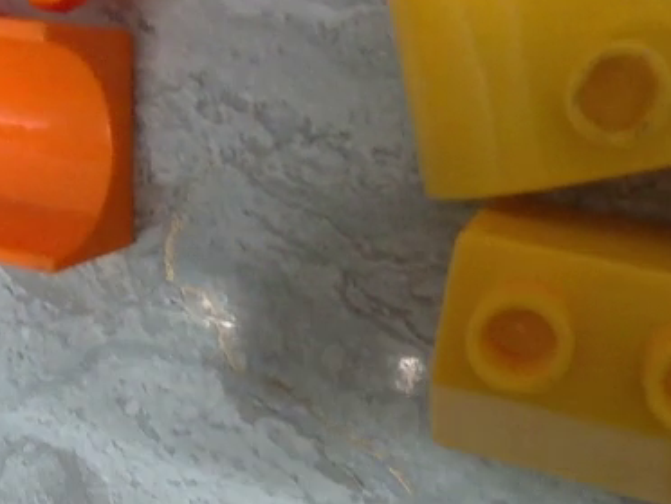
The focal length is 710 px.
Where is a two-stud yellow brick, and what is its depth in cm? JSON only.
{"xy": [617, 351], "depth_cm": 6.9}
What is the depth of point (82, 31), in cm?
9.0
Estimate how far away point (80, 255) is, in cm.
9.8
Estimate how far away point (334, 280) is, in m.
0.102
